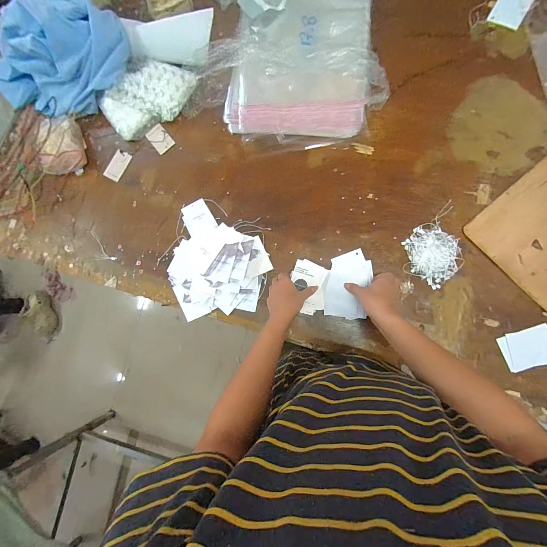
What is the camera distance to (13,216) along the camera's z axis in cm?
72.5

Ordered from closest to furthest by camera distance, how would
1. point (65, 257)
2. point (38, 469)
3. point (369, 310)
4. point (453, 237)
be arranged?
point (369, 310), point (453, 237), point (65, 257), point (38, 469)

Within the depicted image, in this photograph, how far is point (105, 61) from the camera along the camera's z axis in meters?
0.652

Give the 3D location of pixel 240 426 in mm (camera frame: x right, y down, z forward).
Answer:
(-46, 212, 364)

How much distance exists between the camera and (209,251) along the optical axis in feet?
2.020

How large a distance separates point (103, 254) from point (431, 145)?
84.0cm

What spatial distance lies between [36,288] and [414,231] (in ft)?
5.856

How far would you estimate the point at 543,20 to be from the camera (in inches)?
23.04

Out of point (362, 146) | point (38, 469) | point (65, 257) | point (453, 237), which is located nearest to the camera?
point (453, 237)

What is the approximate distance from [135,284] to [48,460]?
1464 mm

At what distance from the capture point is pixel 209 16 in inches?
24.10

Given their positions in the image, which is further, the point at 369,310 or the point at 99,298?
the point at 99,298

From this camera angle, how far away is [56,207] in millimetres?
698

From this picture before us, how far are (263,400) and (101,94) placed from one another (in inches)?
33.20

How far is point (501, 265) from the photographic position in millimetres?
554

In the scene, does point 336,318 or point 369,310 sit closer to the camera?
point 369,310

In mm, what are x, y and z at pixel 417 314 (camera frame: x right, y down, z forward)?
(312, 89, 573)

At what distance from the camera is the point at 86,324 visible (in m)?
1.484

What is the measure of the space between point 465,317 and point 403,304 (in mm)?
125

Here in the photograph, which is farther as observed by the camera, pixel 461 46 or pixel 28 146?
pixel 28 146

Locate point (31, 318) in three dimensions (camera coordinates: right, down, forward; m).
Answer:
(-1.241, 0.232, 1.353)

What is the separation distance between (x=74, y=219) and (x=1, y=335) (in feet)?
4.471

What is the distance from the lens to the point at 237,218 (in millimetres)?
650
